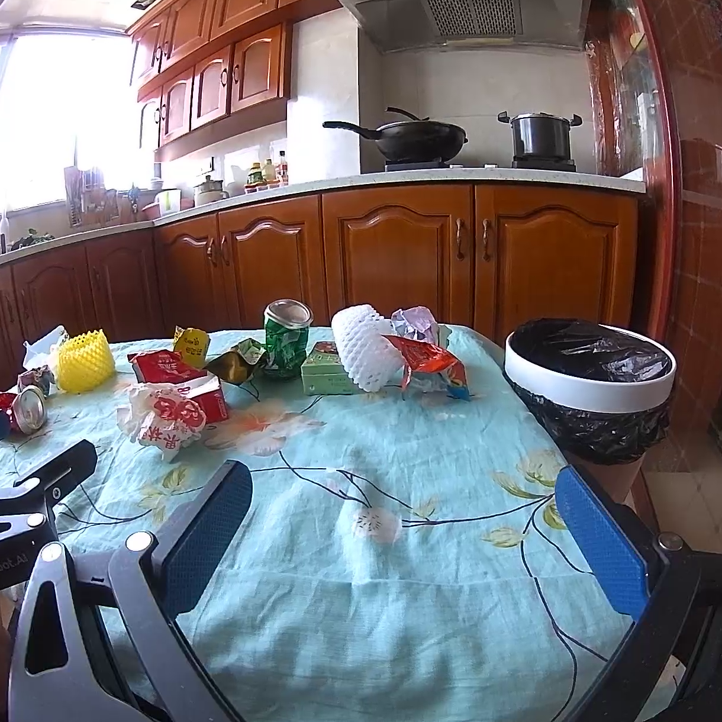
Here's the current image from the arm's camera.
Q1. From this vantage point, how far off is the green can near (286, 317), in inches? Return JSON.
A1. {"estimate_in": 14}

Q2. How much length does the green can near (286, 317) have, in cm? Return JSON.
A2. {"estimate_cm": 9}

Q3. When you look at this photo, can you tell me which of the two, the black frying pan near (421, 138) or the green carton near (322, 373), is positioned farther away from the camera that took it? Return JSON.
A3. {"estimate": "black frying pan"}

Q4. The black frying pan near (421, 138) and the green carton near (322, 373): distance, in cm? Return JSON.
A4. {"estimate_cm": 102}

